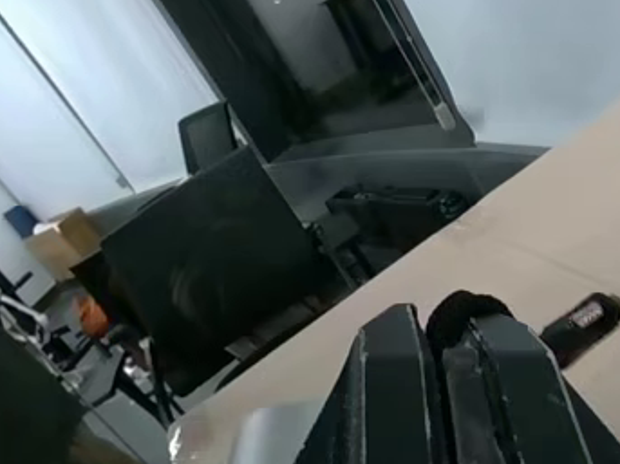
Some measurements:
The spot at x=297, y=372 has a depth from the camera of 736 mm.
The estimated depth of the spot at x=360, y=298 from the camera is 769 mm.
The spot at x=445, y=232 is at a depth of 783 mm.
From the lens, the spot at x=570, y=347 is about 211 mm away.
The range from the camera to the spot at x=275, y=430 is 293 mm.
